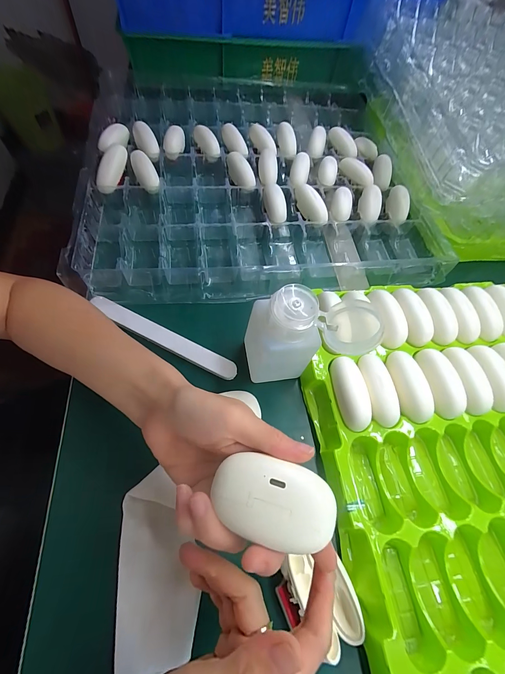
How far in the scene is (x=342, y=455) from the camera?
0.240m

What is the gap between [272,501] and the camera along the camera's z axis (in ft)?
0.494

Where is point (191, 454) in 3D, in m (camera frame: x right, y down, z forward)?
(-0.040, 0.078, 0.189)

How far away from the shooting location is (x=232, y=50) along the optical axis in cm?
49.6

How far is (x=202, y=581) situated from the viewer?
18.4 cm

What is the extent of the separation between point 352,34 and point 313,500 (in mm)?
719

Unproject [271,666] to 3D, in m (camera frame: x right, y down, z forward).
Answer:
(0.008, 0.139, 0.121)

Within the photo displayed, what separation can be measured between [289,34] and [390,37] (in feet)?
0.676

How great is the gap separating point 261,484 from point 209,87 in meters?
0.641

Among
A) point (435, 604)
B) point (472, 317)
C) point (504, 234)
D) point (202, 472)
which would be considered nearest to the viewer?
point (202, 472)

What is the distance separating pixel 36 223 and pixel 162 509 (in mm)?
1649

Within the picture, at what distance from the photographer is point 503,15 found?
1.481ft

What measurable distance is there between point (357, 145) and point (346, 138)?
1.32 inches

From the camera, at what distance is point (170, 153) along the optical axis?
0.406 m

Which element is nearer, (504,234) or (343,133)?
(504,234)

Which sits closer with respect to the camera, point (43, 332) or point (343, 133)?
point (43, 332)

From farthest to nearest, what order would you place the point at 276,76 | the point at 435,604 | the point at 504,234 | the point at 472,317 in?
the point at 276,76
the point at 504,234
the point at 472,317
the point at 435,604

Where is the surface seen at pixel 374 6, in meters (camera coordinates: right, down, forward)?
(0.198, -0.534, 0.464)

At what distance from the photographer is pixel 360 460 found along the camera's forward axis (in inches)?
10.40

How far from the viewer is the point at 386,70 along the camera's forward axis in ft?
1.272

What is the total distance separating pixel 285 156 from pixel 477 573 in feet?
1.686

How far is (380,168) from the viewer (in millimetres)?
428
